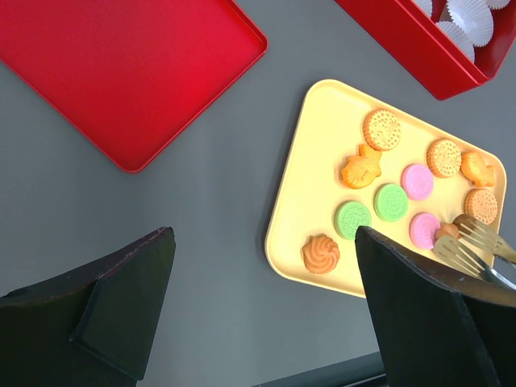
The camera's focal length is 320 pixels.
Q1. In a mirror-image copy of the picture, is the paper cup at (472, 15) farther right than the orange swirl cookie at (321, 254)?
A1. No.

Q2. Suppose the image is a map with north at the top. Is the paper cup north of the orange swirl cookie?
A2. Yes.

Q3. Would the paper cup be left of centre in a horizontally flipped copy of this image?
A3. Yes.

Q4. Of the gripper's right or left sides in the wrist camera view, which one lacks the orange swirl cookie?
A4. Left.

